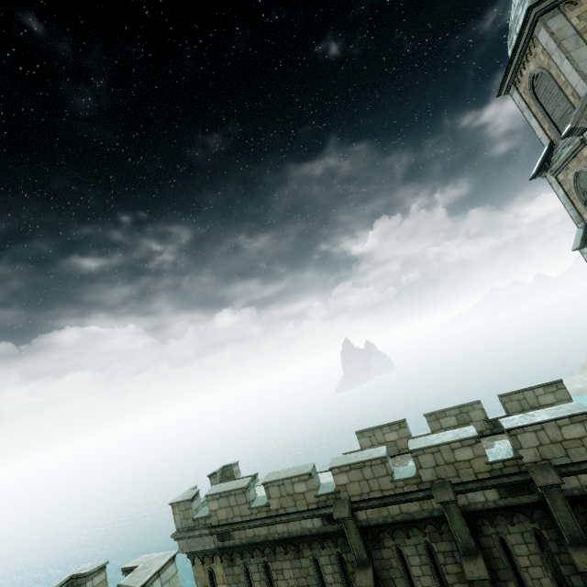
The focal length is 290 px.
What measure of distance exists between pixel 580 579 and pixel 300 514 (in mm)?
8297

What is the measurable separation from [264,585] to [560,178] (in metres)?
24.4

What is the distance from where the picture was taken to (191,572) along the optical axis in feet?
206

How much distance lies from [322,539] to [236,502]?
3.73 meters

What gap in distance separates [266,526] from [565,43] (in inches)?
979

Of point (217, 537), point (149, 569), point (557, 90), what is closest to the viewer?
point (149, 569)

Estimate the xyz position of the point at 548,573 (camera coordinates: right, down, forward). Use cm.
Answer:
(740, 814, 853)

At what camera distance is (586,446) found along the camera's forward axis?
8.34 metres

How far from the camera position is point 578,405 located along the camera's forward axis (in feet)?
28.6

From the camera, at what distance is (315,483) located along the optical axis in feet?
36.8

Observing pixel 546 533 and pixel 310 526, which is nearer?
pixel 546 533

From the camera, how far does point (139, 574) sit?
7188 millimetres

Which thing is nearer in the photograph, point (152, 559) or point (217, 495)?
point (152, 559)

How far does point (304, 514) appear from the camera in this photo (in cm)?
1098

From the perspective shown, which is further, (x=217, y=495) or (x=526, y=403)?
(x=217, y=495)

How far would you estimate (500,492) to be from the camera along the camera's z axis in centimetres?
896

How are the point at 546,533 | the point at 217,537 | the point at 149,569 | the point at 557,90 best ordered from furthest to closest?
the point at 557,90 → the point at 217,537 → the point at 546,533 → the point at 149,569

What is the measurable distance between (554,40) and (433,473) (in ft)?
64.7

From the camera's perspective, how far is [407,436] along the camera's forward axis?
13.1m

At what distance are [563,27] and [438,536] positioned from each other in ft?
72.3

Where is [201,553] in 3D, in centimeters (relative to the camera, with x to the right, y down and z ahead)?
(-403, 1136, 1283)

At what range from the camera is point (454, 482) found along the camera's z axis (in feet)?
31.0

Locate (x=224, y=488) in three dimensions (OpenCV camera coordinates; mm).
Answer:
(-2992, 8420, 12680)
